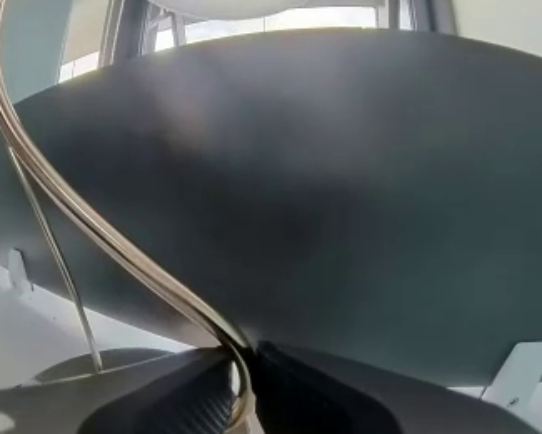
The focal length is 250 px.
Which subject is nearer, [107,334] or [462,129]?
[462,129]

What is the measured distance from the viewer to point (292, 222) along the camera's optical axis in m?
0.15

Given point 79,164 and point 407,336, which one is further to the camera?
point 79,164

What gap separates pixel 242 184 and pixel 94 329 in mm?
203

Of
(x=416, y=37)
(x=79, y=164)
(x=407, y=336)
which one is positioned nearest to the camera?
(x=416, y=37)

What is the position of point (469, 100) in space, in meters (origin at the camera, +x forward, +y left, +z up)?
(0.116, -0.112, 0.065)

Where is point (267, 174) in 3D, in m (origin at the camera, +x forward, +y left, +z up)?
(0.146, 0.002, 0.025)

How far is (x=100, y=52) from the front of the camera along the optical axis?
18.30 inches

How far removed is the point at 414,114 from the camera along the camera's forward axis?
124 millimetres

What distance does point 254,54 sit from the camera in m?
0.14

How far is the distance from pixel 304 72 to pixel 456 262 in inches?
5.51

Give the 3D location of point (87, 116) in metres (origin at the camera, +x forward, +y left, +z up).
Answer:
(0.172, 0.151, 0.086)

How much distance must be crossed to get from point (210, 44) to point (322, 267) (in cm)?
15.8

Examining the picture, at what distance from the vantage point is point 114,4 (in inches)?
17.35

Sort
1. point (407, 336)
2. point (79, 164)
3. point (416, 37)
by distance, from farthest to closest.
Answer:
point (79, 164)
point (407, 336)
point (416, 37)

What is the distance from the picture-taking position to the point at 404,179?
13.0 centimetres

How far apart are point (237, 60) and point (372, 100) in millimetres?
83

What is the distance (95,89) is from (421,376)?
0.33 meters

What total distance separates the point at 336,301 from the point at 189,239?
103 mm

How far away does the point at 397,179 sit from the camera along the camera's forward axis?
0.13m

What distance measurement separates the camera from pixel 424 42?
0.12m

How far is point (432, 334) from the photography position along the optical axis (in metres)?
0.14
